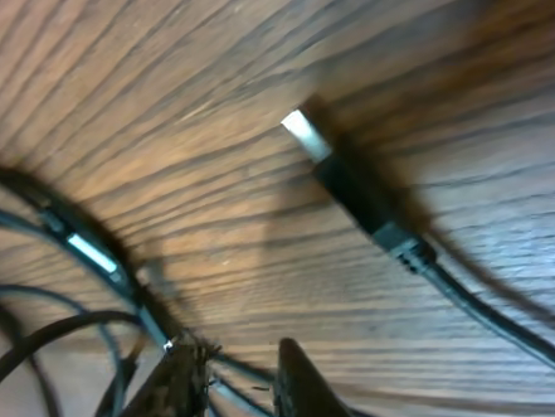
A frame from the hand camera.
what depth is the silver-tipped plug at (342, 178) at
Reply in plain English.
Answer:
Maybe 98 millimeters.
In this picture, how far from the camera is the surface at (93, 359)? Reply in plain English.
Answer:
221 millimeters, roughly.
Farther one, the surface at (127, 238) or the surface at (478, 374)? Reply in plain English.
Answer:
Probably the surface at (127, 238).
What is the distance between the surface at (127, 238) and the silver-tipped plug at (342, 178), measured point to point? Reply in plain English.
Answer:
Just about 93 millimeters.
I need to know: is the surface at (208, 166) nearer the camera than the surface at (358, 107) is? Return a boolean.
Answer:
False
